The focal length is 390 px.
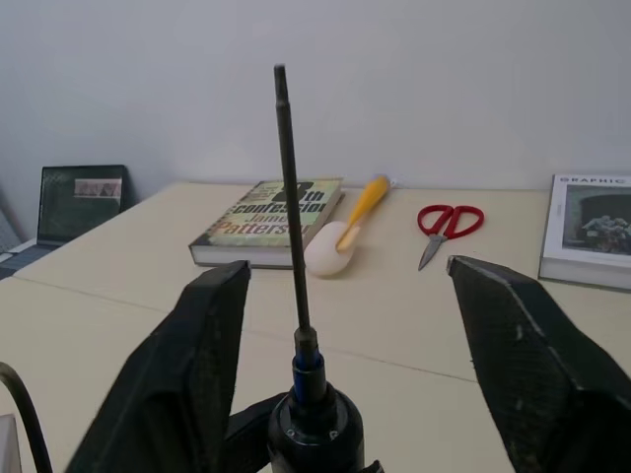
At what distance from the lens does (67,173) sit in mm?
1040

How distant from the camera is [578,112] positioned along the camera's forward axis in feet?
1.675

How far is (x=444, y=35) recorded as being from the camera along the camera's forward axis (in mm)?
533

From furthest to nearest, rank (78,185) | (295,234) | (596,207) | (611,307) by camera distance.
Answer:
(78,185), (596,207), (611,307), (295,234)

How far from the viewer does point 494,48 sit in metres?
0.515

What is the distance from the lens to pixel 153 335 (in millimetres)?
66

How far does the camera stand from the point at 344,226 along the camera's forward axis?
1.626ft

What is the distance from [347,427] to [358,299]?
0.326 m

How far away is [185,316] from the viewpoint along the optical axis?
0.069 meters

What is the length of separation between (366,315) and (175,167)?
65.3 centimetres

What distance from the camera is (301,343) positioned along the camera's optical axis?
0.318 feet

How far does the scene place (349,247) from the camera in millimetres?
474

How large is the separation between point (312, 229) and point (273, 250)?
6.5cm

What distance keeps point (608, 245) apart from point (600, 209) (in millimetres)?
86

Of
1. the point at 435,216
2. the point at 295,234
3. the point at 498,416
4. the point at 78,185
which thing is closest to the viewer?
the point at 498,416

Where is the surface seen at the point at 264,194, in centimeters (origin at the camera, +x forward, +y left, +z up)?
(66.3, 7.8, 6.7)

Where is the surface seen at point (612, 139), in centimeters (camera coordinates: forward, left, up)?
(51.0, -40.6, 12.6)

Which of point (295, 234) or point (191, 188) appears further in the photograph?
point (191, 188)

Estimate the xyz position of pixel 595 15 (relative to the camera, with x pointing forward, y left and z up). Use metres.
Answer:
(0.454, -0.341, 0.260)

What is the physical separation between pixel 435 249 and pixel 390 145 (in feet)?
0.759

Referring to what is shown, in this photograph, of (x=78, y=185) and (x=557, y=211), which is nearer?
(x=557, y=211)

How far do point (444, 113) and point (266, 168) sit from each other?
353 millimetres

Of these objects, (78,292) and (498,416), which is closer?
(498,416)
